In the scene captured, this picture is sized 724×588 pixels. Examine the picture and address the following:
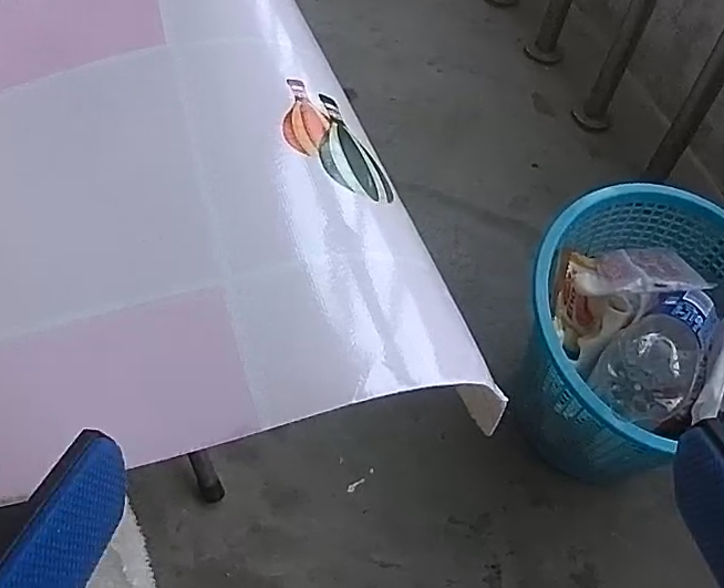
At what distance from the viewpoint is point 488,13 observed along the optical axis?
3.465 ft

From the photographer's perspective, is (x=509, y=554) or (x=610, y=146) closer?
(x=509, y=554)

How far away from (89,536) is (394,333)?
0.107m

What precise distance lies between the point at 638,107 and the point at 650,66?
0.226 ft

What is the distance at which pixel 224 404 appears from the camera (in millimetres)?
169

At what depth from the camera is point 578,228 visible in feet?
1.884

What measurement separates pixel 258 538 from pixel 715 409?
0.424m

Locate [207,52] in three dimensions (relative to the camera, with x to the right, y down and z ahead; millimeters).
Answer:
(-58, -88, 236)

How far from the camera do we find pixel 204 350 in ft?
0.579

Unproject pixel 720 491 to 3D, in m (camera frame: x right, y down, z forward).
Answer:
(0.053, 0.031, 0.090)

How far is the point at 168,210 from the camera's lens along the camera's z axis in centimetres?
19.9

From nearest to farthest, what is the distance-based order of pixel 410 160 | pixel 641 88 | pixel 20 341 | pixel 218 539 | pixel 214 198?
pixel 20 341
pixel 214 198
pixel 218 539
pixel 410 160
pixel 641 88

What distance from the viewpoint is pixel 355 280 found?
193mm

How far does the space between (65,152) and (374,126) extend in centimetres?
71.9

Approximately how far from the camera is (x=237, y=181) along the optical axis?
206mm

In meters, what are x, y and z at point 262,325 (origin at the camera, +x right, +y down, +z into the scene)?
(-0.026, 0.008, 0.182)

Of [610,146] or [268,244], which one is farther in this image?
[610,146]

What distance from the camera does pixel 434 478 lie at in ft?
2.175

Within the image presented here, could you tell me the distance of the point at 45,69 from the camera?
0.748ft

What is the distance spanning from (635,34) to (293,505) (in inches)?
27.42

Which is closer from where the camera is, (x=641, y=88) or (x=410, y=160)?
(x=410, y=160)

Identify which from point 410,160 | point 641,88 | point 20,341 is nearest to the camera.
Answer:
point 20,341

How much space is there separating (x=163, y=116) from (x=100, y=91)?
0.029 m
